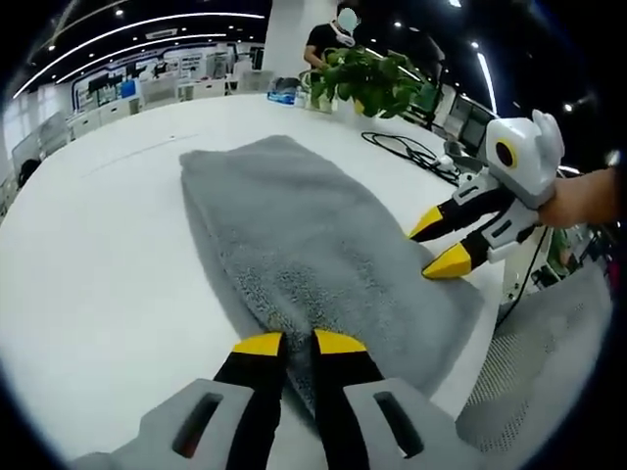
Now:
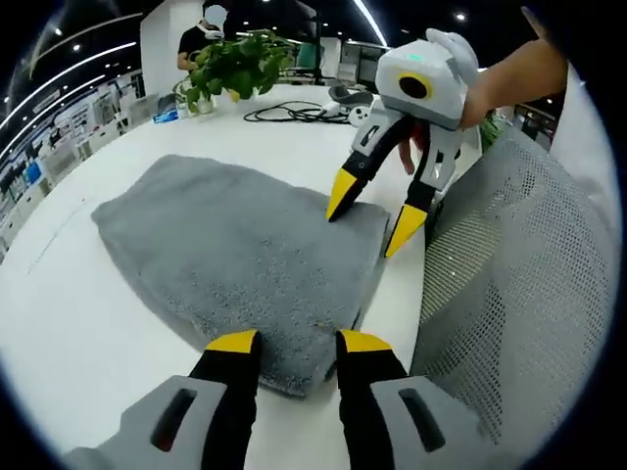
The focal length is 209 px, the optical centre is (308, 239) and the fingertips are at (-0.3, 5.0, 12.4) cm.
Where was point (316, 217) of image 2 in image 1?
[415, 266]
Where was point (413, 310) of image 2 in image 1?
[466, 391]
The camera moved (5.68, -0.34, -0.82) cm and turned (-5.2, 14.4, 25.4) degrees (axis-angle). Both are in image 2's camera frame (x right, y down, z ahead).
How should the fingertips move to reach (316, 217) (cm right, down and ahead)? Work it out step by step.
In image 1: (415, 266)
Lens distortion: too large to triangulate
Depth ≈ 19.4 cm
Right of the camera = (x - centre x) * depth / focal length = (316 - 308) * 19.4 / 209 = 0.7 cm
Down from the camera = (y - centre y) * depth / focal length = (217 - 239) * 19.4 / 209 = -2.0 cm
From the fingertips = (right, down, depth) - fingertips = (0.7, -2.0, 19.4) - (-0.3, 5.0, 12.4) = (1.0, -7.0, 7.0) cm
Would the fingertips close on that exact spot? no
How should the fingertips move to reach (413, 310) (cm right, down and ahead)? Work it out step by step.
In image 1: (466, 391)
Lens distortion: too large to triangulate
Depth ≈ 14.9 cm
Right of the camera ≈ 8.7 cm
Down from the camera ≈ 5.9 cm
From the fingertips = (right, down, depth) - fingertips = (8.7, 5.9, 14.9) - (-0.3, 5.0, 12.4) = (9.0, 0.9, 2.5) cm
Would the fingertips close on that exact spot? no
